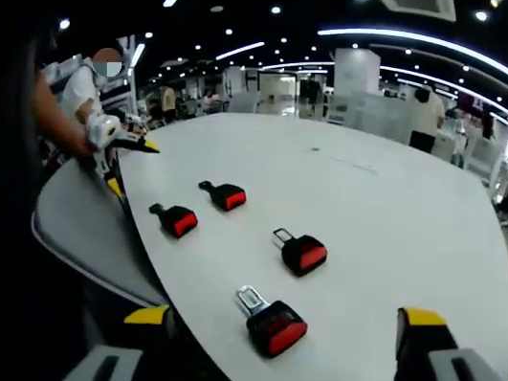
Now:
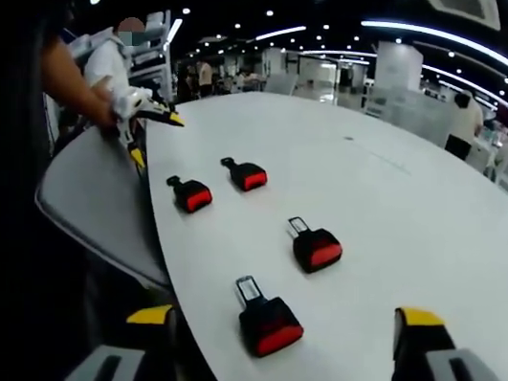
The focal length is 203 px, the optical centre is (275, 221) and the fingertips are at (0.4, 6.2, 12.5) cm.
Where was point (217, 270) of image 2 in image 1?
[215, 287]
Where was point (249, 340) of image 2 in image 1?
[258, 344]
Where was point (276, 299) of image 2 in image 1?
[277, 302]
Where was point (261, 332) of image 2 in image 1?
[269, 334]
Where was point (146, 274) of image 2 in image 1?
[148, 298]
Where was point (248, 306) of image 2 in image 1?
[252, 314]
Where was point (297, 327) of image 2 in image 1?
[301, 324]
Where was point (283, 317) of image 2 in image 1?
[287, 317]
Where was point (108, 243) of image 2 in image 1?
[107, 271]
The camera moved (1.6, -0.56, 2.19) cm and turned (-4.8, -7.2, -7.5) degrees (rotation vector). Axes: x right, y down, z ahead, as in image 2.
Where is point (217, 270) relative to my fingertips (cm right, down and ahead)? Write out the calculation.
Match in image 1: (215, 287)
Lens distortion: too large to triangulate
Depth by eye ~ 23.7 cm
Right of the camera ~ -7.1 cm
Down from the camera ~ 6.0 cm
Offset = (right, down, depth) - fingertips = (-7.1, 6.0, 23.7) - (0.4, 6.2, 12.5) = (-7.5, -0.2, 11.2) cm
Would closing now pinch that exact spot? no
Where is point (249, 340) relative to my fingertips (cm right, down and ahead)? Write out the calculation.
Match in image 1: (258, 344)
Lens distortion: significant, but it mostly cancels in the depth
With the camera's turn undone = (258, 344) rotated by (4.8, 7.2, 7.5) degrees = (270, 320)
Disparity in x = 270 - 249 = 21 px
Pixels from centre = 270 - 275 = -5 px
Depth = (focal length * move right - pixels from centre * move ahead) / disparity = (203 * 1.6 - (-5) * 2.19) / 21 = (324.8 - (-10.95)) / 21 = 335.75 / 21 = 16.0 cm
Right of the camera ~ -2.4 cm
Down from the camera ~ 10.7 cm
Offset = (right, down, depth) - fingertips = (-2.4, 10.7, 16.0) - (0.4, 6.2, 12.5) = (-2.8, 4.5, 3.5) cm
Would closing now pinch that exact spot? no
